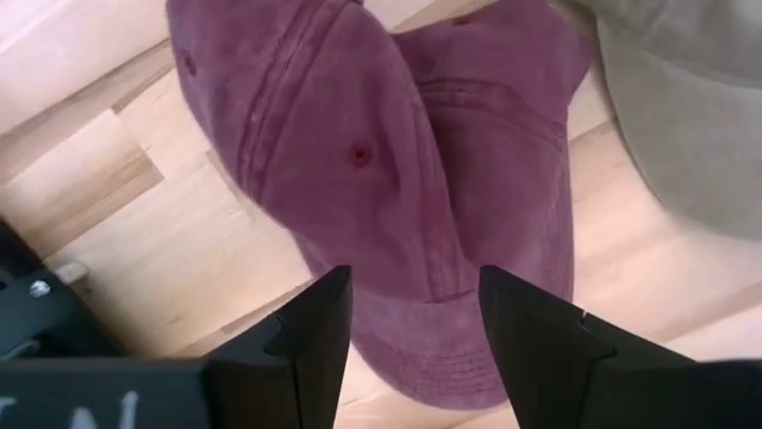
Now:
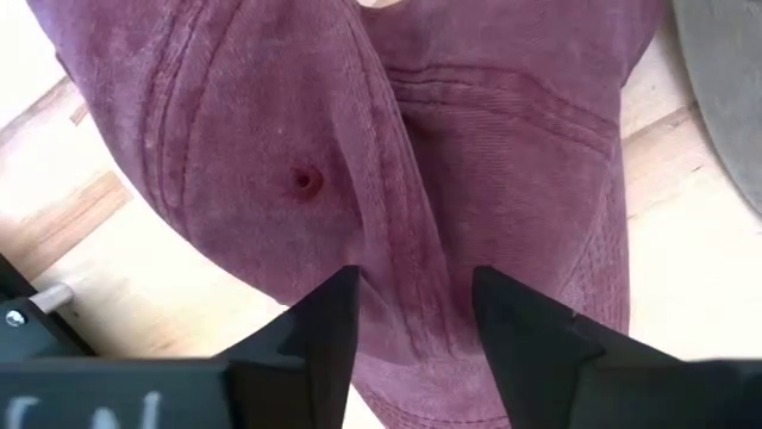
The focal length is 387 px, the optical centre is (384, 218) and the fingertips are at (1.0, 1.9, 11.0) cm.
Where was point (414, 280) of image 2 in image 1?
[436, 225]
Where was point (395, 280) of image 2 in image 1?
[423, 224]
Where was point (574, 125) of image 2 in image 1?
[538, 126]
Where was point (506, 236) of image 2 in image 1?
[493, 202]
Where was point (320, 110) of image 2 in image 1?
[374, 103]
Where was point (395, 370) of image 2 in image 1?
[404, 312]
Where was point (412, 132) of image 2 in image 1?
[431, 125]
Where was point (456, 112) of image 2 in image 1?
[460, 113]
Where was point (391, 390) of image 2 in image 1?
[396, 333]
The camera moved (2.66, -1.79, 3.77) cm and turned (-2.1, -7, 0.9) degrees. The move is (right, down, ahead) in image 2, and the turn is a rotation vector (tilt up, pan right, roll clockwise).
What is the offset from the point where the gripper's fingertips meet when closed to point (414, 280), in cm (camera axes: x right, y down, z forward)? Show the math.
Same point in image 1: (436, 225)
Lens distortion: small
Without the rotation = (436, 225) rotated by (2.1, 7, -0.9) degrees = (485, 210)
Parallax in x = 485 - 414 = 71 px
Pixels from centre = 485 - 384 = 101 px
Depth = (focal length * move right - pixels from centre * move ahead) / parallax = (387 * 2.66 - 101 * 3.77) / 71 = (1029.42 - 380.77) / 71 = 648.65 / 71 = 9.1 cm
Right of the camera = (x - centre x) * depth / focal length = (414 - 384) * 9.1 / 387 = 0.7 cm
Down from the camera = (y - centre y) * depth / focal length = (280 - 218) * 9.1 / 387 = 1.5 cm
Offset = (right, down, depth) - fingertips = (0.7, 1.5, 9.1) - (1.0, 1.9, 11.0) = (-0.3, -0.4, -1.9) cm
Between the fingers? maybe
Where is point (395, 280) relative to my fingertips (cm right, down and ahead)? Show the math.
Same point in image 1: (423, 224)
Lens distortion: small
Without the rotation = (423, 224) rotated by (2.1, 7, -0.9) degrees = (472, 209)
Parallax in x = 472 - 395 = 77 px
Pixels from centre = 472 - 384 = 88 px
Depth = (focal length * move right - pixels from centre * move ahead) / parallax = (387 * 2.66 - 88 * 3.77) / 77 = (1029.42 - 331.76) / 77 = 697.66 / 77 = 9.1 cm
Right of the camera = (x - centre x) * depth / focal length = (395 - 384) * 9.1 / 387 = 0.3 cm
Down from the camera = (y - centre y) * depth / focal length = (280 - 218) * 9.1 / 387 = 1.5 cm
Offset = (right, down, depth) - fingertips = (0.3, 1.5, 9.1) - (1.0, 1.9, 11.0) = (-0.7, -0.4, -1.9) cm
Between the fingers? maybe
